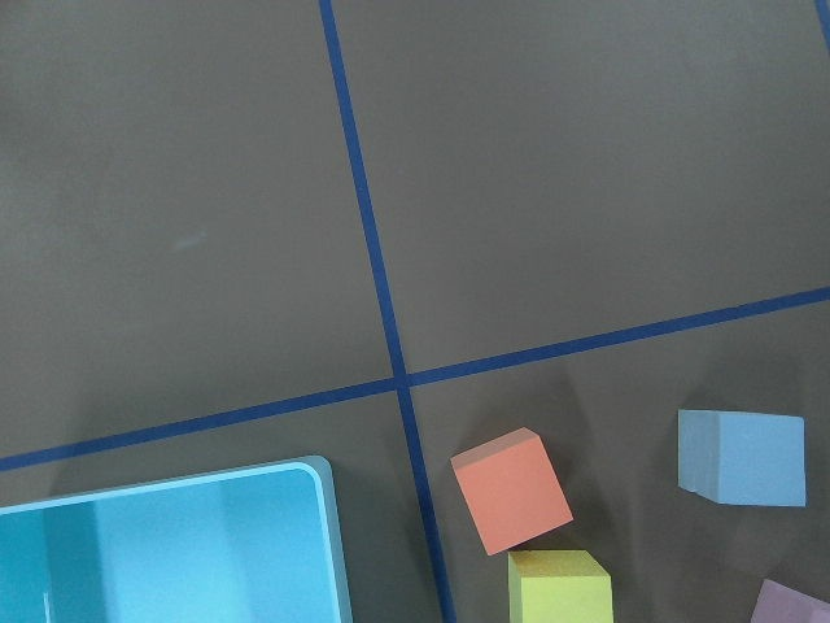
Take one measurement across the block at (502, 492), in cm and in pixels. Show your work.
True span ≈ 6.1 cm
Endpoints: (469, 507), (552, 472)
Span in pixels = √((552 - 469)² + (507 - 472)²) = 90 px
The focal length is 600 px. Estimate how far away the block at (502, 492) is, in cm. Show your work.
Depth = focal length × true span / span in pixels = 600 × 6.1 / 90 = 40.7 cm
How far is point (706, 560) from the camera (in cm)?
45.7
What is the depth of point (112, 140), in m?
0.482
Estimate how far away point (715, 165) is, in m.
0.482
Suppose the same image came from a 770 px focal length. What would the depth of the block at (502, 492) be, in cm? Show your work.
Depth = focal length × true span / span in pixels = 770 × 6.1 / 90 = 52.2 cm
